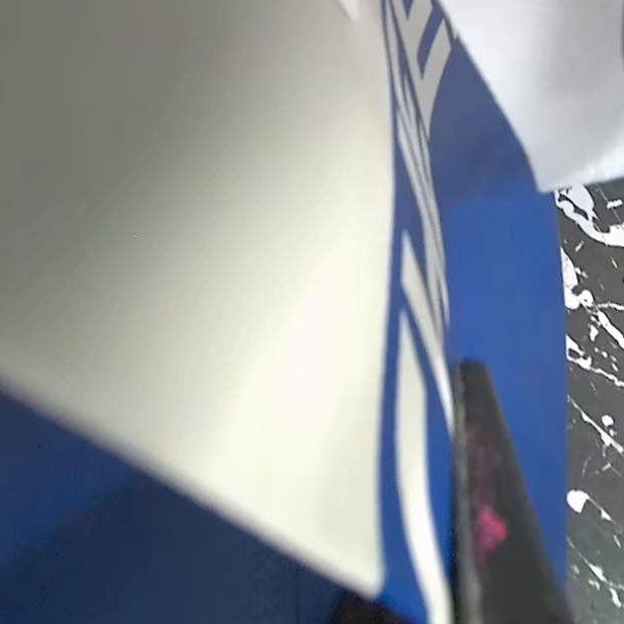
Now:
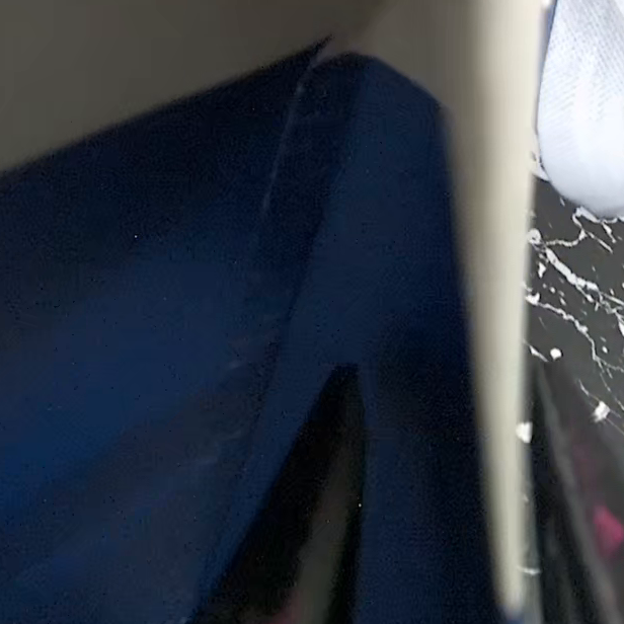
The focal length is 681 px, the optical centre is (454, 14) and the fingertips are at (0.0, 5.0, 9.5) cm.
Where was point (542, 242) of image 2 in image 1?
[593, 301]
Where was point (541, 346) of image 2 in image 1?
[591, 408]
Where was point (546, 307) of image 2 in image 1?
[598, 372]
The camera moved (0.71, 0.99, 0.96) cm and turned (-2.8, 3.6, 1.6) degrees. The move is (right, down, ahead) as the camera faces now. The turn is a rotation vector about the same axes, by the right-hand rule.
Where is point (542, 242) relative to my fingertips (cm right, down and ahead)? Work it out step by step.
Match in image 1: (593, 301)
Lens distortion: small, but non-square pixels can throw off triangulation
Depth by eye ≈ 30.0 cm
Right of the camera ≈ 3.9 cm
Down from the camera ≈ 9.4 cm
From the fingertips = (right, down, depth) − fingertips = (3.9, 9.4, 30.0) − (0.0, 5.0, 9.5) = (3.9, 4.4, 20.5) cm
If I closed now, would that point be between the fingertips? no
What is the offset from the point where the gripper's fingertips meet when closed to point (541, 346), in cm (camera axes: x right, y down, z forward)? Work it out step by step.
Match in image 1: (591, 408)
Lens distortion: small, but non-square pixels can throw off triangulation
Depth by eye ≈ 26.7 cm
Right of the camera ≈ 3.4 cm
Down from the camera ≈ 12.2 cm
From the fingertips = (right, down, depth) − fingertips = (3.4, 12.2, 26.7) − (0.0, 5.0, 9.5) = (3.4, 7.2, 17.2) cm
If I closed now, would that point be between the fingertips? no
